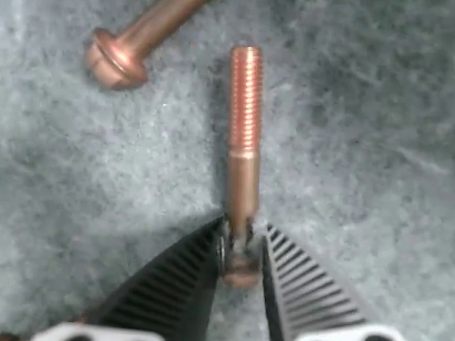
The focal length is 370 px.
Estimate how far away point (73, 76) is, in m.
0.120
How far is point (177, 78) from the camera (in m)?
0.115
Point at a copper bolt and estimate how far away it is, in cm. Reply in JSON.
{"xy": [247, 58], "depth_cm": 10.3}
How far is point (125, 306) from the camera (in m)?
0.086
